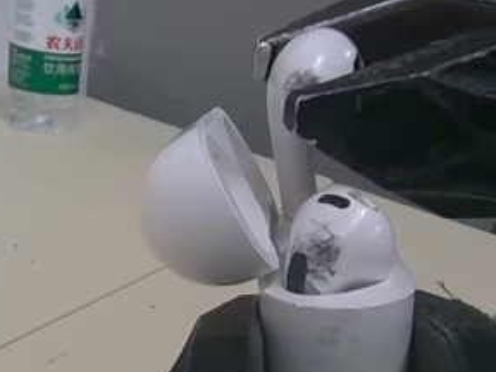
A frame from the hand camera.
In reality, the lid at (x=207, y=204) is 1.7 cm wide.
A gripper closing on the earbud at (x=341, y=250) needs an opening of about 1.3 cm.
